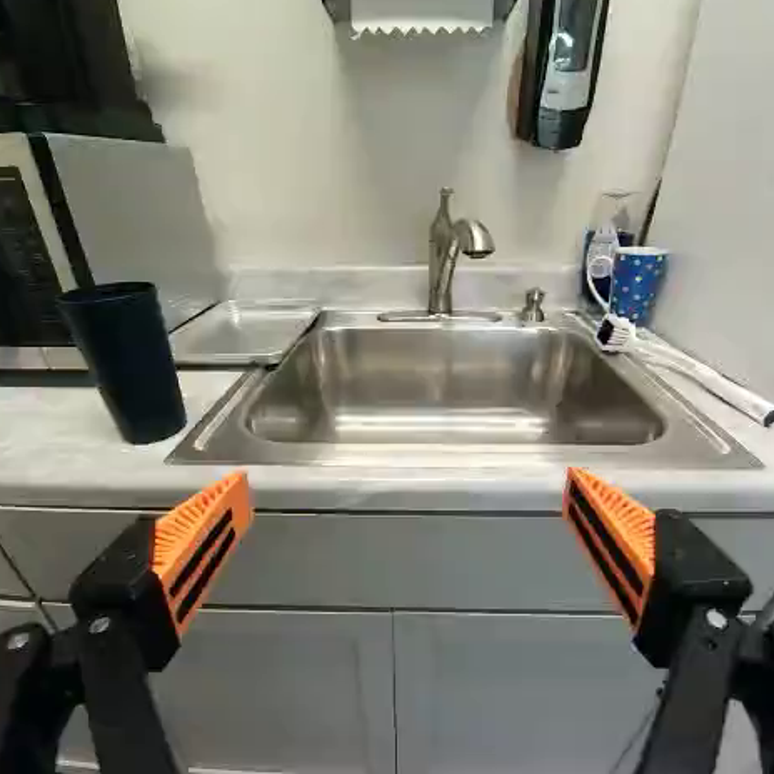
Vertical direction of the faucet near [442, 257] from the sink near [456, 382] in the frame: up
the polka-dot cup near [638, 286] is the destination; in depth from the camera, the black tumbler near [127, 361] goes farther
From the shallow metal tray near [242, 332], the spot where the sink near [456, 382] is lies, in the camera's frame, 43.0 centimetres right, 9.8 centimetres down and 5.2 centimetres forward.
